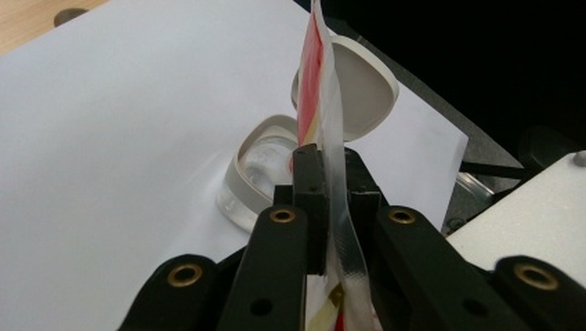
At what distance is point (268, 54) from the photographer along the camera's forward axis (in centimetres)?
40.7

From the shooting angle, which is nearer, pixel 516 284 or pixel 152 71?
pixel 516 284

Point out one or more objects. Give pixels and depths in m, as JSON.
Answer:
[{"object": "open container", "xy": [267, 166], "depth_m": 0.327}, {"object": "lid", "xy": [360, 86], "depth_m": 0.212}]

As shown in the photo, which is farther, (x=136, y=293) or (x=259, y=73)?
(x=259, y=73)

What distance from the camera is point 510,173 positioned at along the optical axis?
120.9cm

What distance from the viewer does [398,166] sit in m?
0.407

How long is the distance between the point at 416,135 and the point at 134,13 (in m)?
0.407

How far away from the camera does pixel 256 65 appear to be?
39.3 cm

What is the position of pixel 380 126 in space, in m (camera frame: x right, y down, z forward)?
(0.124, -0.056, 0.423)

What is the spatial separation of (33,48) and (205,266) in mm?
371

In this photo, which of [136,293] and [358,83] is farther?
[136,293]

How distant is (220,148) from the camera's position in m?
0.330

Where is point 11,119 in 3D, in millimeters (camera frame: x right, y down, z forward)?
(-255, -42, 271)

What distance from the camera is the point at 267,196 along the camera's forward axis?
0.216 meters

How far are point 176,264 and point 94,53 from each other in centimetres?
35.4

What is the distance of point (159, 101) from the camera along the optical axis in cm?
32.7

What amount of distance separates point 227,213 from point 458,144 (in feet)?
1.220

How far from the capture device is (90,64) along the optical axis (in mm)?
316
